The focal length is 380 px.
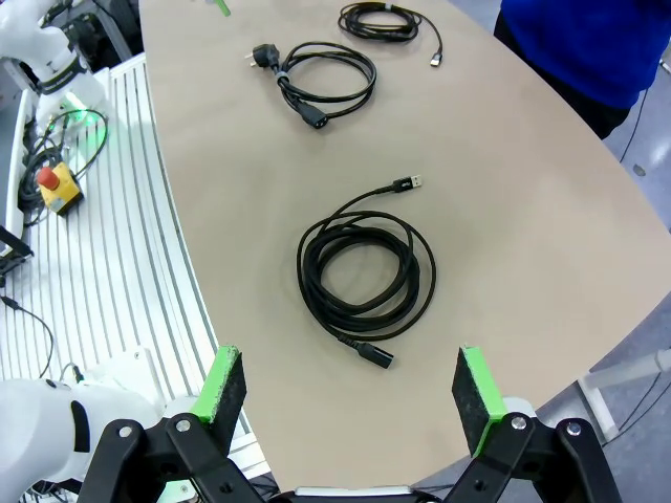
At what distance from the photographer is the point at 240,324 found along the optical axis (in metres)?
0.384

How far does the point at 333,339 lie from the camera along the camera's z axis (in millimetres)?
373

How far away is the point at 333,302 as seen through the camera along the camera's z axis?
1.204 feet

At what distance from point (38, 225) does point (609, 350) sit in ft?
3.381

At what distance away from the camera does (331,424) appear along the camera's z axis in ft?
1.114

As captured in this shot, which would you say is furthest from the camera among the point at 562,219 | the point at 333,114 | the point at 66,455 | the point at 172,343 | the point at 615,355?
the point at 615,355

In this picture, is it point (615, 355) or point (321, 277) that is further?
point (615, 355)

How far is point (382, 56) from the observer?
1.772 ft

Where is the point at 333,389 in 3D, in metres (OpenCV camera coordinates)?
(-0.003, 0.125, 0.353)

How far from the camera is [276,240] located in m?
0.421

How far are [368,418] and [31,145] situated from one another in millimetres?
1035

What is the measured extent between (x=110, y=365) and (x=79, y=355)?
0.087 m

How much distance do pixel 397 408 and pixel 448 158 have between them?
0.304 meters

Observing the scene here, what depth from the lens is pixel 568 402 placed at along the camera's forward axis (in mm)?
1098

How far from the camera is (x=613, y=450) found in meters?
0.989

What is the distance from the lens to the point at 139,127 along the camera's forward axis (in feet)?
2.366

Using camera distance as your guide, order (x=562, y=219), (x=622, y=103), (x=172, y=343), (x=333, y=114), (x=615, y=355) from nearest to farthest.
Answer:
(x=562, y=219) < (x=333, y=114) < (x=172, y=343) < (x=622, y=103) < (x=615, y=355)

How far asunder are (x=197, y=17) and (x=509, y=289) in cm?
77.8

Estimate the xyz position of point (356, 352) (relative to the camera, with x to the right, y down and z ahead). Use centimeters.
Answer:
(1.9, 9.0, 36.7)

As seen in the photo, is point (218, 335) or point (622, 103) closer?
point (218, 335)

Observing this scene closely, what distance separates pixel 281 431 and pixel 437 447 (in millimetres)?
152

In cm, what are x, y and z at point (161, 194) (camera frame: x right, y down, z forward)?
(-32.4, -12.4, 64.0)

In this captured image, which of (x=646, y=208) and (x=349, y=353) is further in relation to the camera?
(x=646, y=208)
